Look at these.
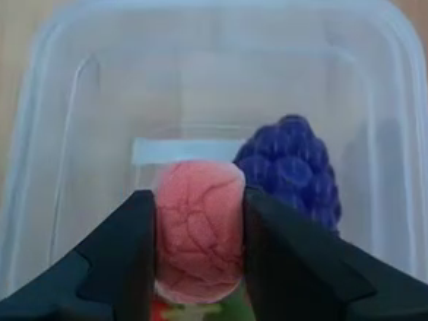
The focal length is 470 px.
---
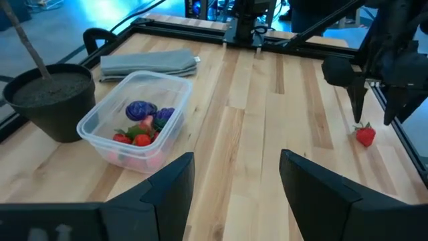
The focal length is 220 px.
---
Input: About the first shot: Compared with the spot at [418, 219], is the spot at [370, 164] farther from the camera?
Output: yes
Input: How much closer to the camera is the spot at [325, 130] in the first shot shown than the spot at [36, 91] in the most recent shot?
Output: 11.7 centimeters
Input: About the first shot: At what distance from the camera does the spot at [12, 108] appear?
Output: approximately 23.6 centimeters
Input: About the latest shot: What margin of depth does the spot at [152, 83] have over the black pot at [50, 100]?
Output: approximately 7.5 centimeters
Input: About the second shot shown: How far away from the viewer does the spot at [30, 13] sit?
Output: approximately 306.7 centimeters
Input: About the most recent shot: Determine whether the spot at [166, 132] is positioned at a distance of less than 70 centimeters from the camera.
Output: yes
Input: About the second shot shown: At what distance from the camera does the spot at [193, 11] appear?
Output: approximately 251.0 centimeters
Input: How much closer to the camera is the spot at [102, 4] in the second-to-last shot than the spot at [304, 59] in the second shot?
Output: 50.8 centimeters
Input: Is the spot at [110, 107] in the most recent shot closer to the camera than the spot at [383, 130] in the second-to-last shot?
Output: no
